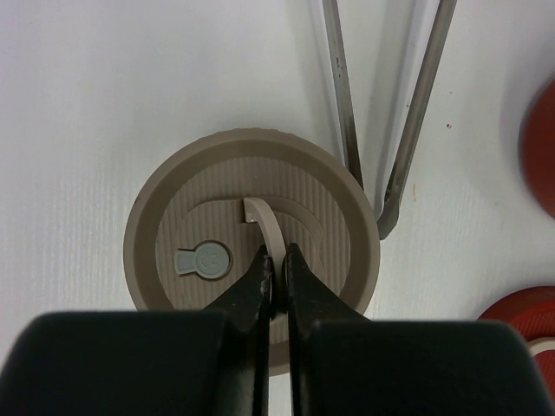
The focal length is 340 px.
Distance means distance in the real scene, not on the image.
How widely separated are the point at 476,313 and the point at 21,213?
11.52 inches

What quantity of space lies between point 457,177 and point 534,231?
2.52 inches

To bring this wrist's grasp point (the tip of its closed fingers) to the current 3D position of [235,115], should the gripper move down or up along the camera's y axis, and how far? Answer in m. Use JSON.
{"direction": "up", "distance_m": 0.073}

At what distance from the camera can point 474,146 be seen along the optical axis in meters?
0.207

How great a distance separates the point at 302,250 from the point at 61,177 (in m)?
0.152

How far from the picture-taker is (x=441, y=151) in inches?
8.12

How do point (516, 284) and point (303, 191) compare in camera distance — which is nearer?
point (303, 191)

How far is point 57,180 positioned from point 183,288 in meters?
0.111

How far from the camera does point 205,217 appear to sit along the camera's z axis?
0.153 metres

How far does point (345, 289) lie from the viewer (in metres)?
0.159

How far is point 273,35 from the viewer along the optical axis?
0.634 feet

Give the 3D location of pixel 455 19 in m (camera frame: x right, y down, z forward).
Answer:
(0.101, -0.111, 0.196)

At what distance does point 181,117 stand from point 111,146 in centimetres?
4.5

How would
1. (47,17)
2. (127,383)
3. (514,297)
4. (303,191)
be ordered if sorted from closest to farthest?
(127,383) < (303,191) < (47,17) < (514,297)

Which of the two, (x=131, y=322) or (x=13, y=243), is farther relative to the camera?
(x=13, y=243)

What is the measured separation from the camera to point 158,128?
19.8 centimetres

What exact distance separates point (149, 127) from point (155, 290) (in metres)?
0.097

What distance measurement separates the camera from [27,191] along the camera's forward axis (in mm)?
200

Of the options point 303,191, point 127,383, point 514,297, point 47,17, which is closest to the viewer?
point 127,383

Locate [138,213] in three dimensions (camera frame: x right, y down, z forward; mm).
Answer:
(-62, 2, 145)

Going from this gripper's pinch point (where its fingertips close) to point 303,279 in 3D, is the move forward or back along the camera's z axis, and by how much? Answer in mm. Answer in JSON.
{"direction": "back", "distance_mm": 47}

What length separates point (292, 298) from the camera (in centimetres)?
8.9

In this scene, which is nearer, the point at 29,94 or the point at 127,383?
the point at 127,383

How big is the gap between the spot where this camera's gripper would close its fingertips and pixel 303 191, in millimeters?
29

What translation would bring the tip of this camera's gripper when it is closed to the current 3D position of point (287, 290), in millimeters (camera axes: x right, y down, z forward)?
(3, 10, -31)

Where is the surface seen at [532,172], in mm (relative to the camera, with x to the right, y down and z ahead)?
(151, -23, 203)

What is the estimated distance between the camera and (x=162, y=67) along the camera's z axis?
0.193m
